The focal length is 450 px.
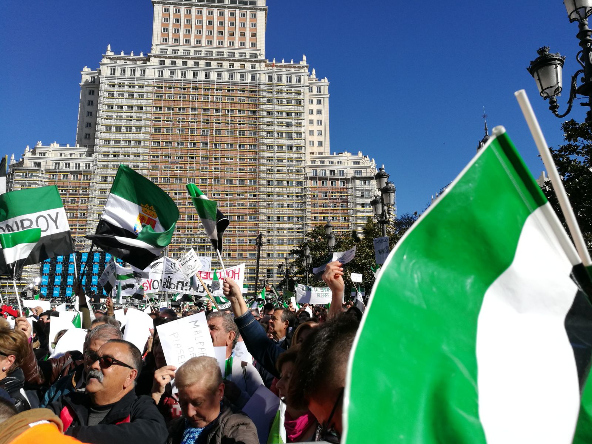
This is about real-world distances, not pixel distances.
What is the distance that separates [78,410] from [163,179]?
7650 cm

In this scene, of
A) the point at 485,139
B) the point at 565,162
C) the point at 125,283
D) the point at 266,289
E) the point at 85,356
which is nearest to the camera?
the point at 85,356

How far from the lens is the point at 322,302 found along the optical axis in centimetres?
1353

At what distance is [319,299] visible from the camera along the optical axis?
44.4 ft

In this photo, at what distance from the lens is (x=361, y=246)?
34.2 metres

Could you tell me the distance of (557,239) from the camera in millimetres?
1326

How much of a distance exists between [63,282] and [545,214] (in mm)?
85331

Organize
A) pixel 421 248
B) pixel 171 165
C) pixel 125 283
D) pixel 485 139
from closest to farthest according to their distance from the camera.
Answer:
pixel 421 248, pixel 485 139, pixel 125 283, pixel 171 165

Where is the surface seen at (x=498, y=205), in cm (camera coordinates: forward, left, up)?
(136, -61, 5)

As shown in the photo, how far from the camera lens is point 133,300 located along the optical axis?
166 feet

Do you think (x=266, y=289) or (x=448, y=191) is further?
(x=266, y=289)

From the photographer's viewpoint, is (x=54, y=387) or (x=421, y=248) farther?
(x=54, y=387)

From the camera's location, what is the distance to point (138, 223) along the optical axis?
704 cm

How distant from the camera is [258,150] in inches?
3123

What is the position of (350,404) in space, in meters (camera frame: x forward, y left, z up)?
(1.00, -0.12, -0.41)

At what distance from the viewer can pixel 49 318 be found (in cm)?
898

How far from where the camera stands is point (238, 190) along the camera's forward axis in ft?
254

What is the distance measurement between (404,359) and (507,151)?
68 cm

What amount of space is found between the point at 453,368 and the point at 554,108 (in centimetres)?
553

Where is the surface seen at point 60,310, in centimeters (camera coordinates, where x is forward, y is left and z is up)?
(1074, 563, -212)

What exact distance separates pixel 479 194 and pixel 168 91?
84.1 m

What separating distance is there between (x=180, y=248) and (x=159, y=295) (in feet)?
128
